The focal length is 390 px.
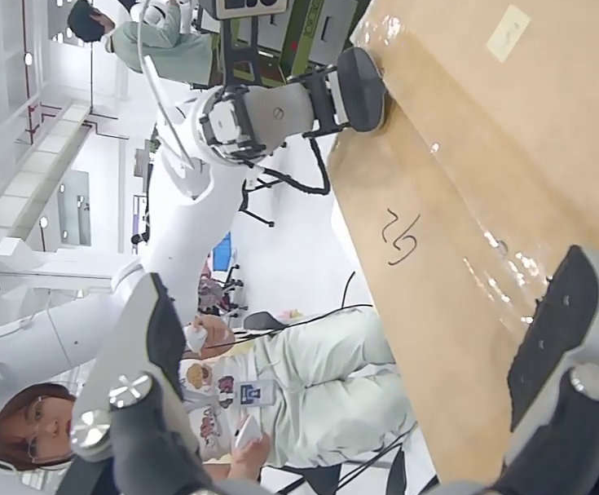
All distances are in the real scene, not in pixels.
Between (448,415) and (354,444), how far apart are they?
2.738 feet

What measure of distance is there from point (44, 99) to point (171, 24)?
4802 millimetres

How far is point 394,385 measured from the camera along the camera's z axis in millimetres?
887

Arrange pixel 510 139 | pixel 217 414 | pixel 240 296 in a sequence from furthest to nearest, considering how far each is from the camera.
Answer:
pixel 240 296
pixel 217 414
pixel 510 139

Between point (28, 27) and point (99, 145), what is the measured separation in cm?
184.3

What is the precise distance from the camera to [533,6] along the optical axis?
155mm

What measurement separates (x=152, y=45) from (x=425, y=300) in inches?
110.14

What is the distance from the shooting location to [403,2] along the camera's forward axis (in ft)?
0.845

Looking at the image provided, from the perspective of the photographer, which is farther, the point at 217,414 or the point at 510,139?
the point at 217,414

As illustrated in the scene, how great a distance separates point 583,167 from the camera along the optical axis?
0.419 feet

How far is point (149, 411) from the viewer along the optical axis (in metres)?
0.077

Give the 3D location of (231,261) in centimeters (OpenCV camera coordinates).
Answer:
(-72.8, 14.0, 430.0)

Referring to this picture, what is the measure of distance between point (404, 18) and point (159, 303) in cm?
25.2

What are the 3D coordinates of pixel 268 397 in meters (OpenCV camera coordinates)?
(-0.086, 0.391, 1.033)

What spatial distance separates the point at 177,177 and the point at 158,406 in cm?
38.7

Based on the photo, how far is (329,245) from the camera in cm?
227.3

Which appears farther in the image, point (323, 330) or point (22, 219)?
point (22, 219)

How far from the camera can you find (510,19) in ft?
0.548

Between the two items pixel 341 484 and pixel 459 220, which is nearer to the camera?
pixel 459 220

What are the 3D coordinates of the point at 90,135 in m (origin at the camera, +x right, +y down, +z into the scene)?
(-2.988, -1.601, 5.966)

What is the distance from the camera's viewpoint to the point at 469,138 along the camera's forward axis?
18.7 cm

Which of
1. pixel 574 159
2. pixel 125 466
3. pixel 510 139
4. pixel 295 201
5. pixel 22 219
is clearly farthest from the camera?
pixel 22 219

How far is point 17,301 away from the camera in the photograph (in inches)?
206.96
